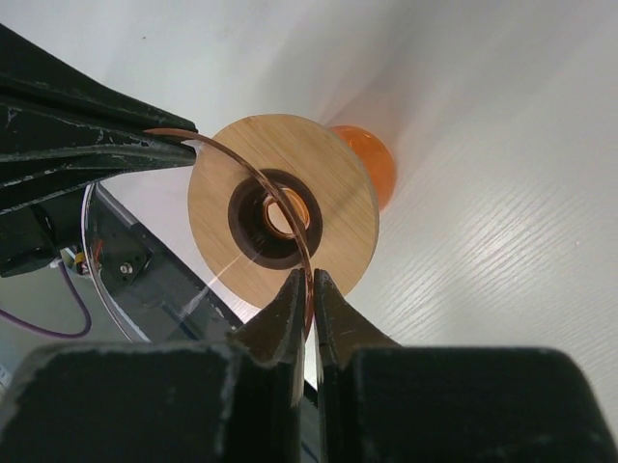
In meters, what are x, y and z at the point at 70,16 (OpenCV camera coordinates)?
(-0.253, -0.227, 0.406)

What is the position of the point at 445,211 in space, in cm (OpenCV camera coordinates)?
(11.6, -1.5, 31.9)

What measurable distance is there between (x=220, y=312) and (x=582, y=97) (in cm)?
39.7

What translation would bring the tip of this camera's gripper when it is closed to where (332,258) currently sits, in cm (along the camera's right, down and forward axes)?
(1.5, 0.0, 6.3)

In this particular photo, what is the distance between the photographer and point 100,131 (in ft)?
0.389

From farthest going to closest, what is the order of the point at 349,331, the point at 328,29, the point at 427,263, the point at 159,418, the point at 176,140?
1. the point at 427,263
2. the point at 328,29
3. the point at 176,140
4. the point at 349,331
5. the point at 159,418

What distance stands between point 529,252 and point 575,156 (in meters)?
0.079

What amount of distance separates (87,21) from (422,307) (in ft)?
1.474

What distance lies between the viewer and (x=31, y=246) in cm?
37.1

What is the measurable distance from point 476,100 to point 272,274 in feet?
0.668

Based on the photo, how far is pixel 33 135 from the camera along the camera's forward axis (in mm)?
103

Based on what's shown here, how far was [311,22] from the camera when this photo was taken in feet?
1.037

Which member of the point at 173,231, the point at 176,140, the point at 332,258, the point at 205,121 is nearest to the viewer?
the point at 176,140

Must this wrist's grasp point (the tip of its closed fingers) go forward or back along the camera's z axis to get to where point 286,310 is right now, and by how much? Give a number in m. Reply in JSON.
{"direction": "back", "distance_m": 0.050}

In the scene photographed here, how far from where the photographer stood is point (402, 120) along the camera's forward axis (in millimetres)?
311

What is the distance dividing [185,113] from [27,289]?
422 millimetres

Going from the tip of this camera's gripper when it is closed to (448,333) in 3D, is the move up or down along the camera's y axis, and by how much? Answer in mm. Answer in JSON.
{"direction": "down", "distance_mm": 80}

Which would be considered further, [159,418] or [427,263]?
[427,263]

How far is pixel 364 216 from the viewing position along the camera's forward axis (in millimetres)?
200

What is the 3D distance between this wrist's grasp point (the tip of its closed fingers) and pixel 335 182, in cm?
6.7

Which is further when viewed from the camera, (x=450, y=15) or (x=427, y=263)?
(x=427, y=263)

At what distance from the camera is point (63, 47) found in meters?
0.422

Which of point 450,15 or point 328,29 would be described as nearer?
point 450,15

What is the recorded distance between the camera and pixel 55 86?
10.7cm

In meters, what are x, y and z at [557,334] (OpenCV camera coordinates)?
(0.209, 0.088, 0.312)

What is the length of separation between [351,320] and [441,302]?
0.278m

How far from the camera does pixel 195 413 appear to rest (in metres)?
0.031
